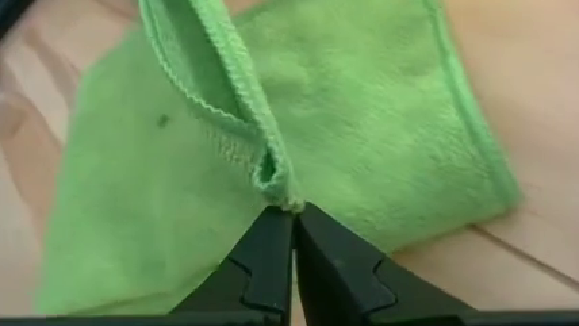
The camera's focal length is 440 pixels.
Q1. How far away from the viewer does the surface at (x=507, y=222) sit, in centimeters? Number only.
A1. 13.0

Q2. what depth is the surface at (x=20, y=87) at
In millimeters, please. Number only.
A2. 367

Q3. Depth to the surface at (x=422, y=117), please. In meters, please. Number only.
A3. 0.153

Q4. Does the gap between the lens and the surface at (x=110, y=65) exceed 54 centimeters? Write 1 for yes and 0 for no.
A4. 0

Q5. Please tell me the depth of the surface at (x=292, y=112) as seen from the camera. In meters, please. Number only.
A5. 0.181

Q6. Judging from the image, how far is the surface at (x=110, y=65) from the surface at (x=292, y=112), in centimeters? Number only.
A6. 17.5

